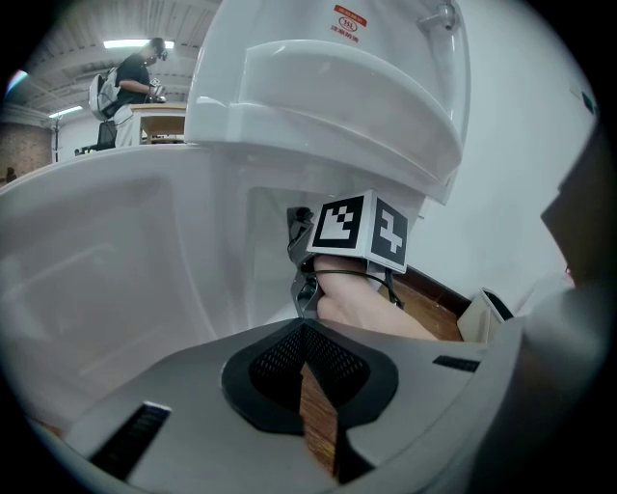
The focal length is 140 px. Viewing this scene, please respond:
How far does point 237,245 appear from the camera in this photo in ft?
0.460

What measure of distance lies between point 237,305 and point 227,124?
0.196m

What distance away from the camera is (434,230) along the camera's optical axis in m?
0.515

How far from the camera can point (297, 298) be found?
190 mm

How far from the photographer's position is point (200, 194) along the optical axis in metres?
0.084

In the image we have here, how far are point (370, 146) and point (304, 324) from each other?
5.21 inches

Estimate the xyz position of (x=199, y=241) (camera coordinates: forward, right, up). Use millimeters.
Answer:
(99, -84, 2)

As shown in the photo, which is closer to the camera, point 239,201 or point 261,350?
point 261,350

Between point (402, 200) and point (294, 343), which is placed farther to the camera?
point (402, 200)

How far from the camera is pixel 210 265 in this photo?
0.118 metres

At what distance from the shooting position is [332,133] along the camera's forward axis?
73 mm

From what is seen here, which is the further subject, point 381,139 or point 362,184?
point 362,184

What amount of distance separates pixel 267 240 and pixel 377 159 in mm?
269

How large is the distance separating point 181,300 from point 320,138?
17.3cm

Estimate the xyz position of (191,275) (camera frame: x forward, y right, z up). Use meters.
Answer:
(0.103, -0.097, -0.026)

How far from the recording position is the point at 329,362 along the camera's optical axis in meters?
0.073

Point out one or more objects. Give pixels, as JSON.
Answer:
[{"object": "door", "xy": [117, 260]}, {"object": "person", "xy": [130, 82]}]

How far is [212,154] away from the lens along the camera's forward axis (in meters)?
0.078
